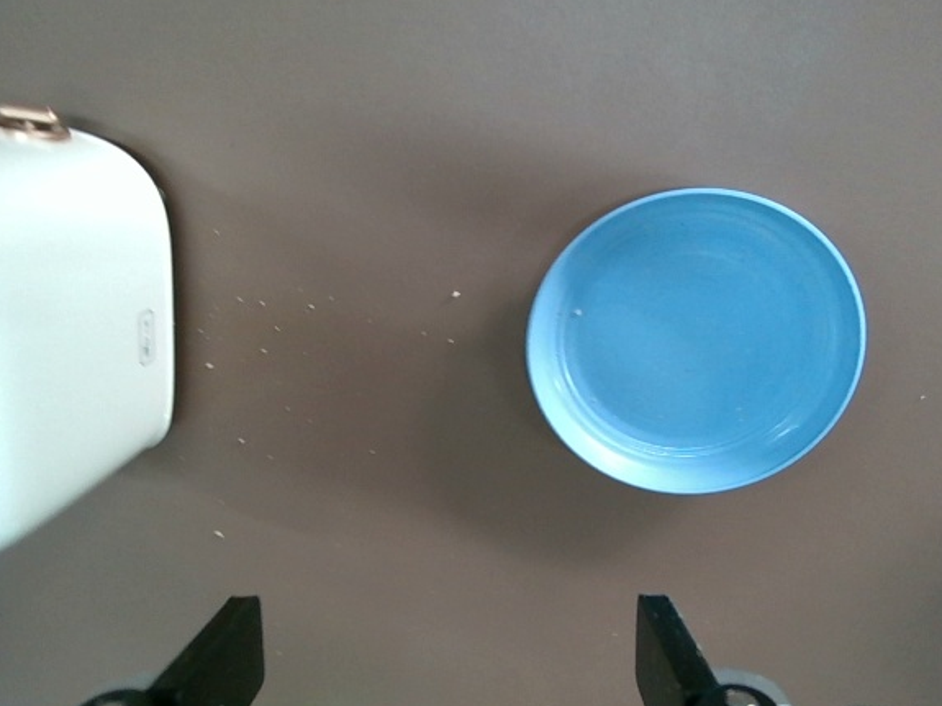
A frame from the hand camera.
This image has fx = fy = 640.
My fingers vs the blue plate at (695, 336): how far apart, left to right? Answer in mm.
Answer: 138 millimetres to the right
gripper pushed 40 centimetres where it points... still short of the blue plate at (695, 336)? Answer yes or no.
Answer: No
